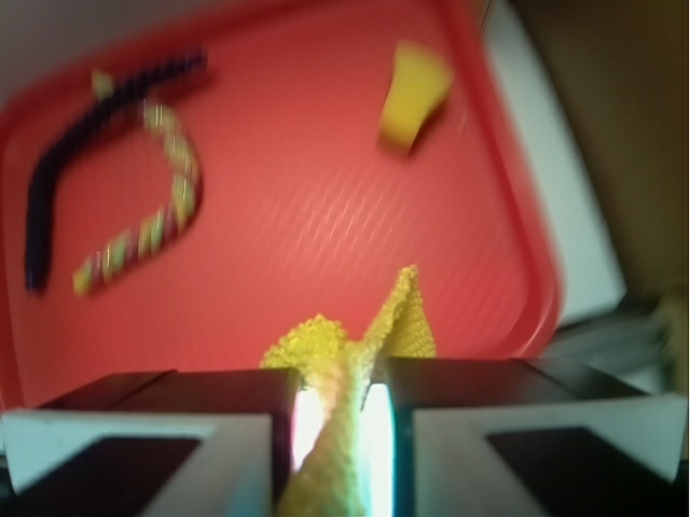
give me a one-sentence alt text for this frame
A gripper holds a yellow textured cloth-like item over a red tray with a few small objects in it.
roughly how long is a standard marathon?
About 42.2 km
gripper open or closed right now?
Mostly closed, on something yellow
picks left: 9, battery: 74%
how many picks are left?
There are 9 picks left.
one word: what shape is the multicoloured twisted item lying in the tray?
Curved
Using depth, how far is the point at 538,172 from the orange tray at 325,215 (mm)? A rough figure will do.
Roughly 165 mm.
